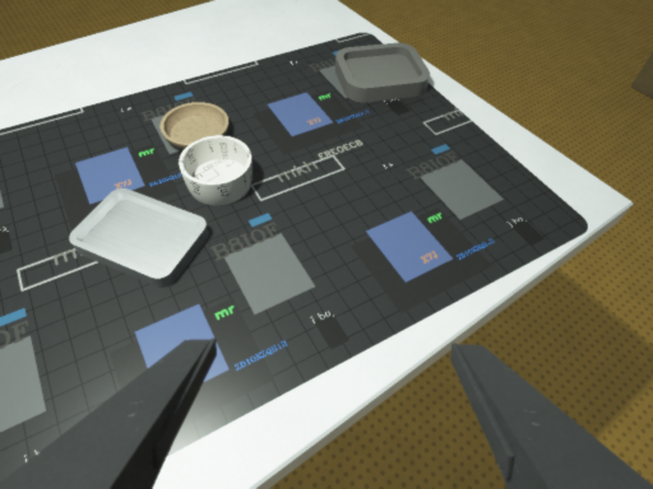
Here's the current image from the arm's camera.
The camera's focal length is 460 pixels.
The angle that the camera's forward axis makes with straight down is 37 degrees.
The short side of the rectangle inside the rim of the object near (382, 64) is 5.9 cm.
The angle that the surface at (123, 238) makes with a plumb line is 90 degrees.
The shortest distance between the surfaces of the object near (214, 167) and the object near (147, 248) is 2.0 cm.
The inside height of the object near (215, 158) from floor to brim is 2.3 cm.
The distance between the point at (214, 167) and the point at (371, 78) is 19.8 cm.
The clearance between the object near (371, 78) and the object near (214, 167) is 14.0 cm.
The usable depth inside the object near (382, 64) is 0.9 cm.
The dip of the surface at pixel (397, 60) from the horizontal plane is 2 degrees.
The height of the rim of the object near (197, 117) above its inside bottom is 1.0 cm.
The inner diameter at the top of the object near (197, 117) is 5.5 cm.
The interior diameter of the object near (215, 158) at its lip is 5.2 cm.
